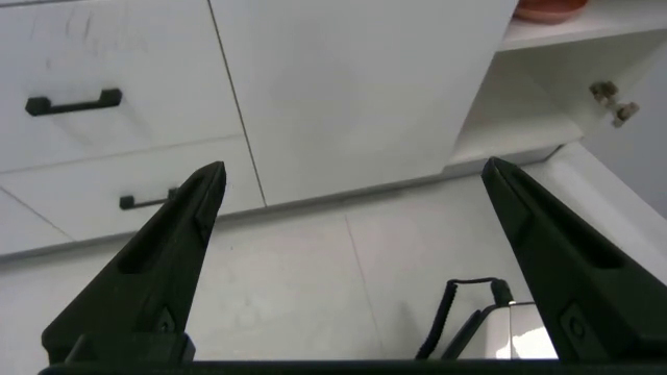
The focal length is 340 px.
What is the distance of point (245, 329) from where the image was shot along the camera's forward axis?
646mm

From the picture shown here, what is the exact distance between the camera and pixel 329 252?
0.740 meters

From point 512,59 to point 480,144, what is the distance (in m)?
0.367

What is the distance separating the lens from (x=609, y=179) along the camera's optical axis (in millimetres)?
840

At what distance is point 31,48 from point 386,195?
0.666 meters

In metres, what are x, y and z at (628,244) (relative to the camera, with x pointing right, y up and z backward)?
(0.671, -0.108, -0.772)

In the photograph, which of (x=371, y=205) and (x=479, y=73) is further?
(x=371, y=205)

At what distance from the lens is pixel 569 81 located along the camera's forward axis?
805mm

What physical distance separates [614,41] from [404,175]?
19.92 inches

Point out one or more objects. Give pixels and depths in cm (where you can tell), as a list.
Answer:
- open shelf (563, 30): 53.6 cm
- white floor (313, 259): 72.9 cm
- closed cabinet door (345, 84): 47.1 cm
- red plate (547, 10)

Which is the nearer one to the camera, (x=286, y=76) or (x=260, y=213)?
(x=286, y=76)

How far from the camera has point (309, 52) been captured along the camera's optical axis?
0.416m

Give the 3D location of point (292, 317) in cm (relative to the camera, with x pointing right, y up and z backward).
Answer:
(-7.8, -23.3, -66.2)

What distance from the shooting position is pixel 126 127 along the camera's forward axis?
1.467 feet

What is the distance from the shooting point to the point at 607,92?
725mm

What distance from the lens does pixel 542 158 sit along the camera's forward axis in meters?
0.906

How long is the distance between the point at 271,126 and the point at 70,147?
0.878 ft

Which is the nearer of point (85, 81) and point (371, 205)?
point (85, 81)
